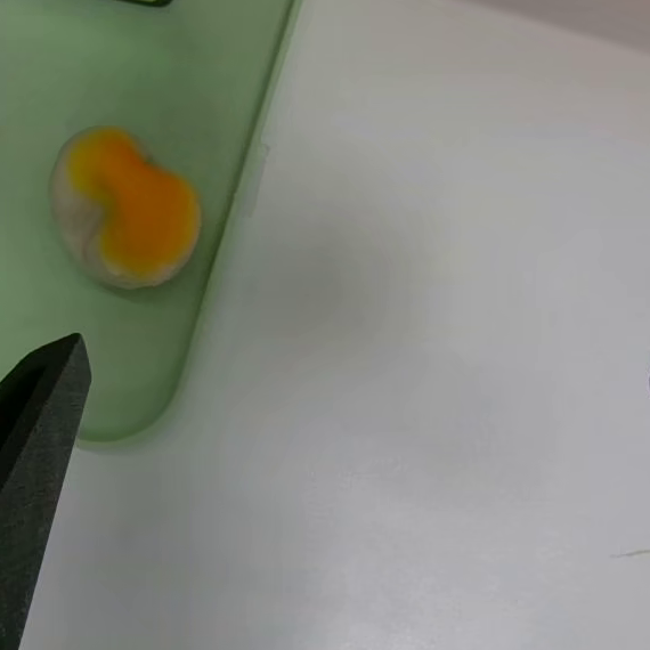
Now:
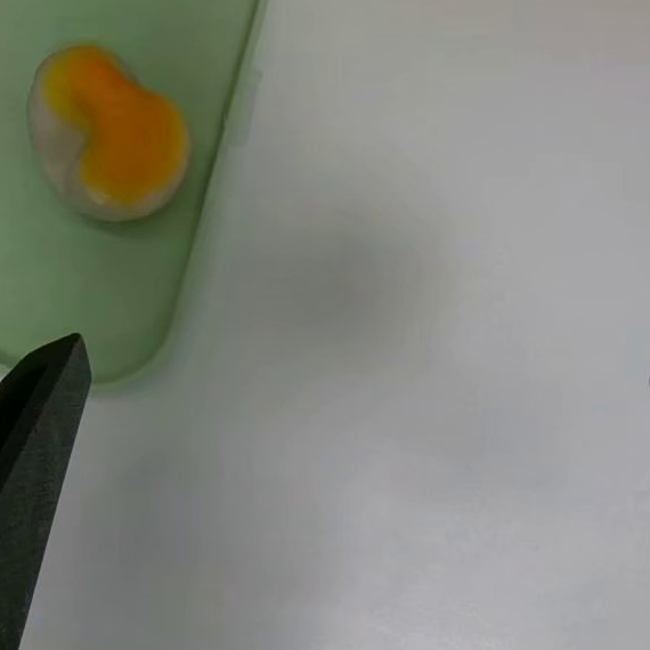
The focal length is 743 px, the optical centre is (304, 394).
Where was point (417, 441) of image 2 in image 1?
[407, 503]
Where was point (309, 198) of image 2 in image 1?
[311, 270]
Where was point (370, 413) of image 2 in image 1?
[363, 474]
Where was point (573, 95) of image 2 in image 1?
[559, 181]
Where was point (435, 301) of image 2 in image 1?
[426, 370]
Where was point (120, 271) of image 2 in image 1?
[130, 334]
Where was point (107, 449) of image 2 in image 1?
[111, 503]
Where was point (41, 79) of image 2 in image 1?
[65, 158]
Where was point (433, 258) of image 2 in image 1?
[426, 329]
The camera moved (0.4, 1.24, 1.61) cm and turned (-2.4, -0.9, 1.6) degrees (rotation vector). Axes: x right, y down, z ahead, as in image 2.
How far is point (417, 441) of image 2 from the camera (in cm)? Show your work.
In image 1: (407, 503)
Lens distortion: small
Corrected for the turn = (407, 503) rotated by (2.4, 0.9, -1.6) degrees = (421, 469)
Shift in y = 469 - 441 = 28 px
Pixels from centre = 469 - 394 = 75 px
Depth = (focal length * move down - pixels from centre * move ahead) / shift = (743 * 1.24 - 75 * 1.61) / 28 = (921.32 - 120.75) / 28 = 800.57 / 28 = 28.6 cm
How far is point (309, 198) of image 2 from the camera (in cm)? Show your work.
In image 1: (311, 270)
Lens distortion: small
Corrected for the turn = (311, 270) rotated by (2.4, 0.9, -1.6) degrees = (319, 237)
Shift in y = 237 - 198 = 39 px
Pixels from centre = 237 - 394 = -157 px
Depth = (focal length * move down - pixels from centre * move ahead) / shift = (743 * 1.24 - (-157) * 1.61) / 39 = (921.32 - (-252.77)) / 39 = 1174.09 / 39 = 30.1 cm
